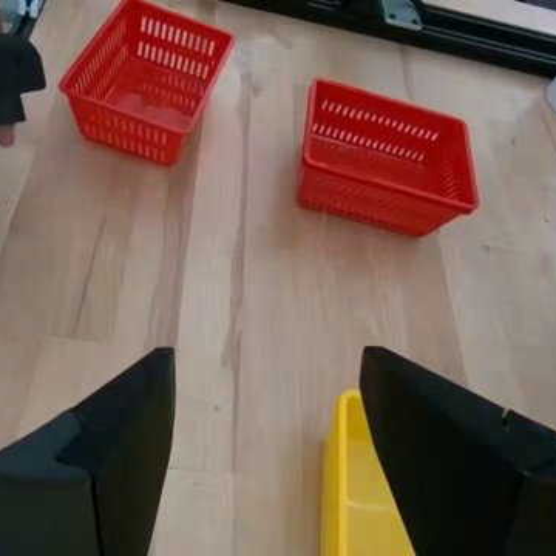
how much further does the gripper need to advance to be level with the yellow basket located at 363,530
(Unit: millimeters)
145 mm
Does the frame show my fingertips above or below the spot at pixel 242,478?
above
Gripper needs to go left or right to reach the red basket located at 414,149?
right
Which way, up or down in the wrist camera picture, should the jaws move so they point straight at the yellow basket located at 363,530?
down
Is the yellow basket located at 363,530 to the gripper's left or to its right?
right
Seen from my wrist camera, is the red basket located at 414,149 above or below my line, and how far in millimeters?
up: 6 mm
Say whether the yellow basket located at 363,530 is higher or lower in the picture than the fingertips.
lower
